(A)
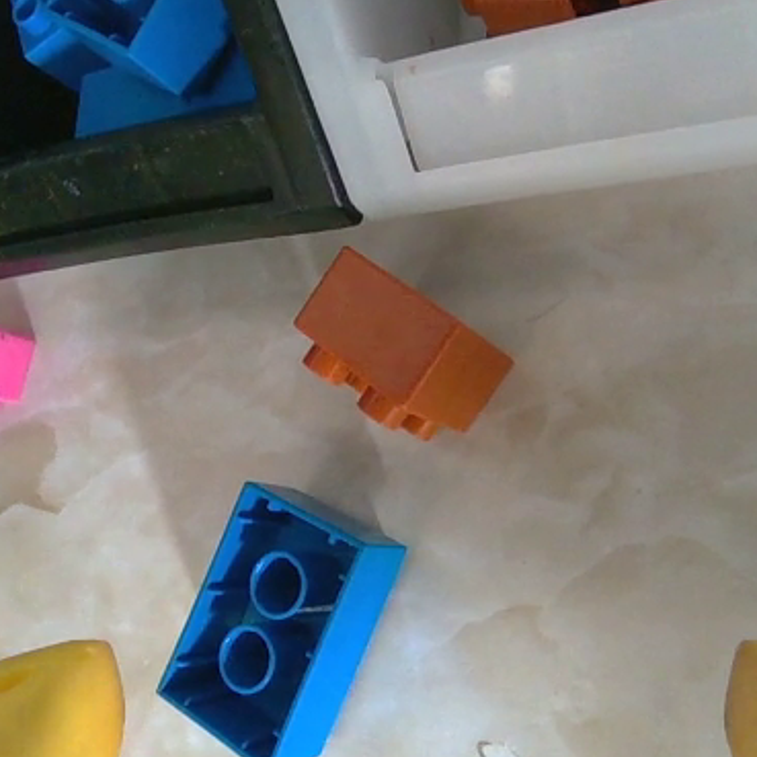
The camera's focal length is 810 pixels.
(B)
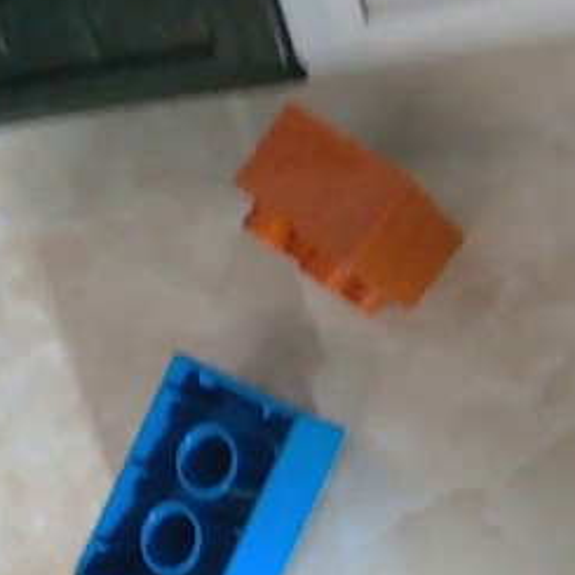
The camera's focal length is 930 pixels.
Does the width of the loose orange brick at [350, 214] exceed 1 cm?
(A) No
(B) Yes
(B)
